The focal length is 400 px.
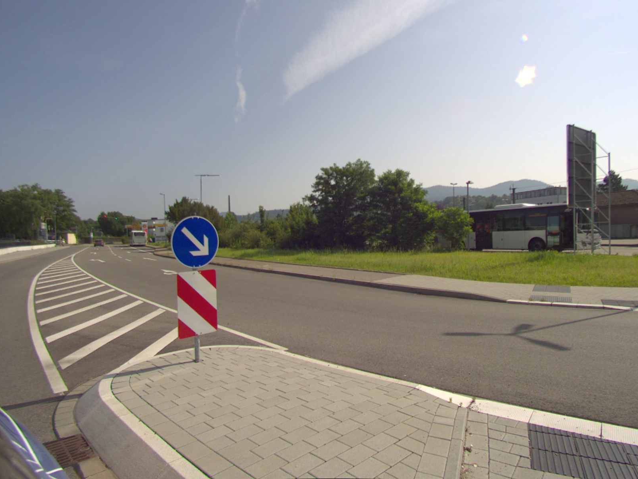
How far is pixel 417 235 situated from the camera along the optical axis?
2654 cm

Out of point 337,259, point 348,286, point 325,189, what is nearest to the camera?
point 348,286

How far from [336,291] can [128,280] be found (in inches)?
362

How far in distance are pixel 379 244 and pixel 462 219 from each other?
292 inches

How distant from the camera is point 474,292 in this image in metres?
10.4

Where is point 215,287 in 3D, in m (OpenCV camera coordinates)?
(-3.48, 1.56, 13.58)

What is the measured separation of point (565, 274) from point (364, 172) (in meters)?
18.9

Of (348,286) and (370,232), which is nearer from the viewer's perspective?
(348,286)

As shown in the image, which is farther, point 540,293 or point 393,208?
point 393,208

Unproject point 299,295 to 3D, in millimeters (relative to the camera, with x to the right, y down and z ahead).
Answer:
(-538, 1548, 11482)

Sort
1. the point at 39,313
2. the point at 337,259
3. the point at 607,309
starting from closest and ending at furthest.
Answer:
the point at 607,309 → the point at 39,313 → the point at 337,259

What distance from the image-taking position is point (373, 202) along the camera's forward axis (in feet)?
92.7

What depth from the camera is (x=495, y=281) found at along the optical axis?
12035 mm

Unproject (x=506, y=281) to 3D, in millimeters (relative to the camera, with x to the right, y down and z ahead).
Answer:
(5697, 1247, 11832)

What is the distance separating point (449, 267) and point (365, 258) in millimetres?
6887

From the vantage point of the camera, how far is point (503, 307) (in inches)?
329

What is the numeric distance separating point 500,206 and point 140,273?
22.4m

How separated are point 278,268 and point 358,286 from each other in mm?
7199

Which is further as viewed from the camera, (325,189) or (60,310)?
(325,189)

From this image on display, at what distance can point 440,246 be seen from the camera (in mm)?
25883

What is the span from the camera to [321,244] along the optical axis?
115 feet

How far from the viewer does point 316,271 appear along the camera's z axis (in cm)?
1719

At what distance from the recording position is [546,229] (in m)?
23.5
